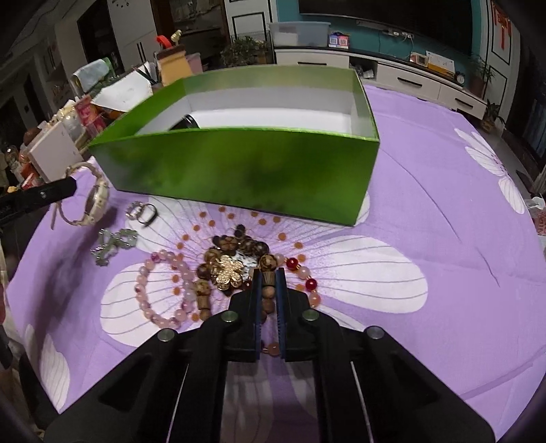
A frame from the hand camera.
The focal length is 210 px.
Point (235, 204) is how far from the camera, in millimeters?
169 mm
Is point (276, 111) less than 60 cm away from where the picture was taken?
yes
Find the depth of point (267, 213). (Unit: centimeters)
16.5 cm
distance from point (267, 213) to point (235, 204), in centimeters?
2.7 cm
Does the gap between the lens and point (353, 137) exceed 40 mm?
yes
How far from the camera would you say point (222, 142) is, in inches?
4.7 in
